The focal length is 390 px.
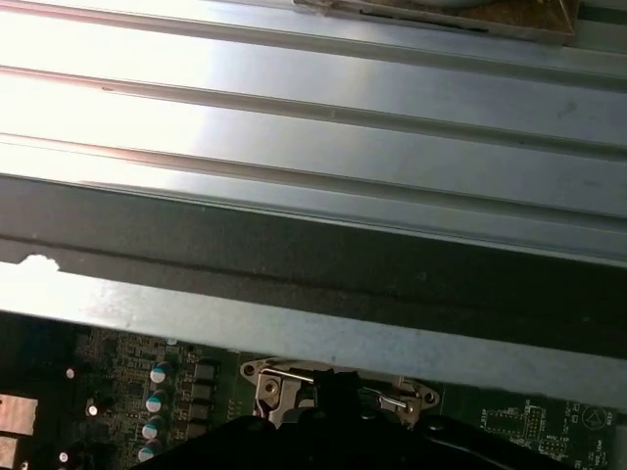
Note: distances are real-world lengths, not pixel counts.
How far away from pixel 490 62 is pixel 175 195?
20.1 centimetres

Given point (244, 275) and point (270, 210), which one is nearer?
point (244, 275)

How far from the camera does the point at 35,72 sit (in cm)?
22.9

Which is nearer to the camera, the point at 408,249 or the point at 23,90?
the point at 408,249

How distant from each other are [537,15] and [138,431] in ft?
1.05

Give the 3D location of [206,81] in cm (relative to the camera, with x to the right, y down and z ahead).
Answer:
(-6.3, -9.3, 22.7)

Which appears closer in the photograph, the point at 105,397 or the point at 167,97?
the point at 105,397

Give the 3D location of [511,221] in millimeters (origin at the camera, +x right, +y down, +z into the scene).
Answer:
(113, -10, 219)

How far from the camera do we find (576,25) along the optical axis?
0.23m

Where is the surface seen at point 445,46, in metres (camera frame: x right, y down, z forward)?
(0.078, -0.114, 0.226)

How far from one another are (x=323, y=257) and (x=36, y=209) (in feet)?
0.13

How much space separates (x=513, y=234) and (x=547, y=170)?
1.71 inches

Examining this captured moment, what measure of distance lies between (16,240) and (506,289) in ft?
0.22

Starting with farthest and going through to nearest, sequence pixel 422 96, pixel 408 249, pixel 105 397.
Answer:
pixel 422 96
pixel 105 397
pixel 408 249

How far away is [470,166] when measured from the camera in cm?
22.4

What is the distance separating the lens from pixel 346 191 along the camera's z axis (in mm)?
226

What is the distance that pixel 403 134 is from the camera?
22.5 cm

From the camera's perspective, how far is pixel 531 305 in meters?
0.05

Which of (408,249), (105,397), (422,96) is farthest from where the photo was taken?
(422,96)

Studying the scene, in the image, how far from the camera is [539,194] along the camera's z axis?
0.726 feet

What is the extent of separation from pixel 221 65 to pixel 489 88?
6.19 inches

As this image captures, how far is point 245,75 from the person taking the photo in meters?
0.23

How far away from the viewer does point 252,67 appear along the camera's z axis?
22.6 centimetres
